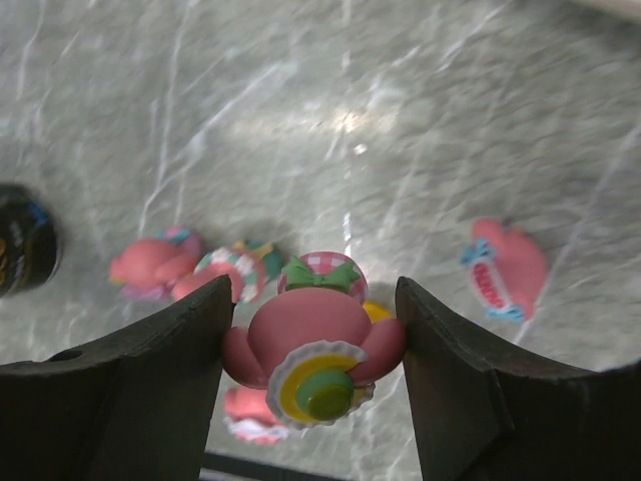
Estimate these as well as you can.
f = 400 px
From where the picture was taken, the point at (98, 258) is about 33.4 cm away.
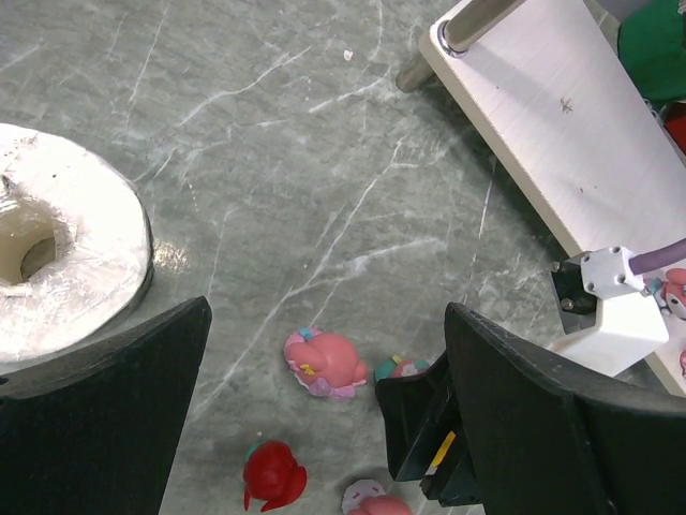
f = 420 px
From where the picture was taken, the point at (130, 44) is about 29.1 cm away.
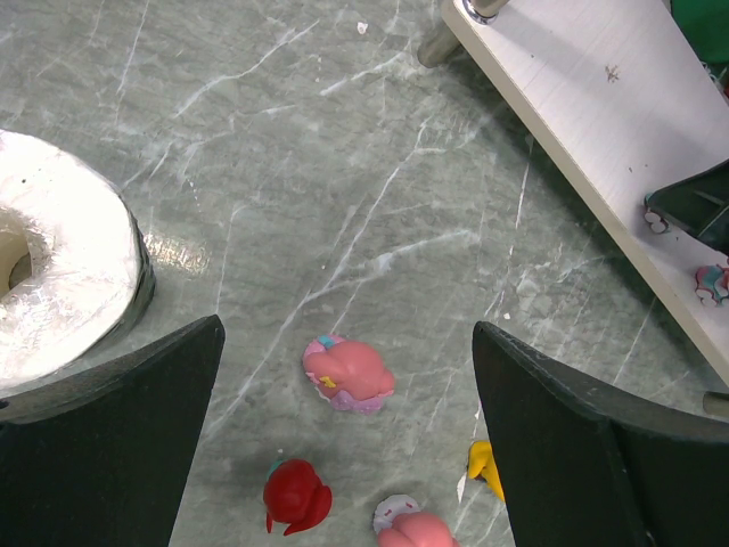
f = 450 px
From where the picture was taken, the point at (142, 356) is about 10.7 cm away.
